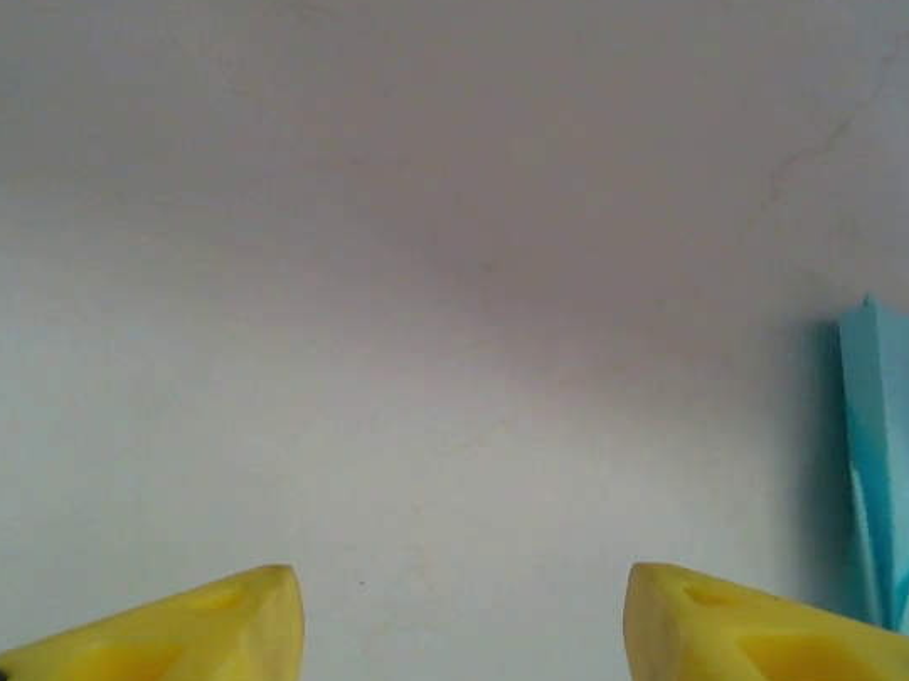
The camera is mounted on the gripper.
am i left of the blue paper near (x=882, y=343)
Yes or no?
Yes
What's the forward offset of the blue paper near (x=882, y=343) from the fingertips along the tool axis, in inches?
7.3 inches ahead.
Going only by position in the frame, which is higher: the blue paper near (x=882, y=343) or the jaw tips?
In the frame, the blue paper near (x=882, y=343) appears higher than the jaw tips.
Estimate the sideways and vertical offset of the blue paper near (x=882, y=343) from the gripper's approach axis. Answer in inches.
Move the gripper 7.1 inches to the right and 1.8 inches down.
